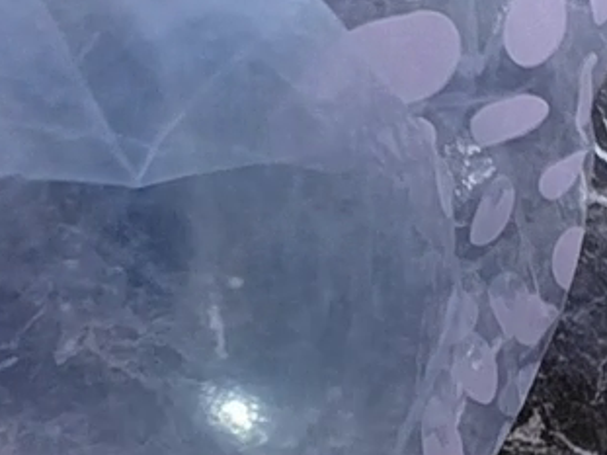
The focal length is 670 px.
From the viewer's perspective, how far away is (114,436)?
307 mm

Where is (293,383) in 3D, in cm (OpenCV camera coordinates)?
(-0.5, 7.2, 30.5)

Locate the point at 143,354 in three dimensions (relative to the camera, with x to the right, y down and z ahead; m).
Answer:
(-0.081, 0.064, 0.327)

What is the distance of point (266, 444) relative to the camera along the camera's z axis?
29.1cm

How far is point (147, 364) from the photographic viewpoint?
1.063 ft

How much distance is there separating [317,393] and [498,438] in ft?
0.278

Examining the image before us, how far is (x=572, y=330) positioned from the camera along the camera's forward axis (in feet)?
0.949

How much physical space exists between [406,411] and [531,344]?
0.213 feet

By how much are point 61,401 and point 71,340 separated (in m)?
0.033

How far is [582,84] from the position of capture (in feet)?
1.168

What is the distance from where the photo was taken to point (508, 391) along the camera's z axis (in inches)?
11.10

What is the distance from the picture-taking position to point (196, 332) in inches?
12.93

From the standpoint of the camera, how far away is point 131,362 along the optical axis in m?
0.326

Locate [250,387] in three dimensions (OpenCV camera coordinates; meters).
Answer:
(-0.025, 0.075, 0.308)

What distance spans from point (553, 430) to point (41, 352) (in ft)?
0.839

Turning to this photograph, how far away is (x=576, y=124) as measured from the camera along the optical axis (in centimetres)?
34.6
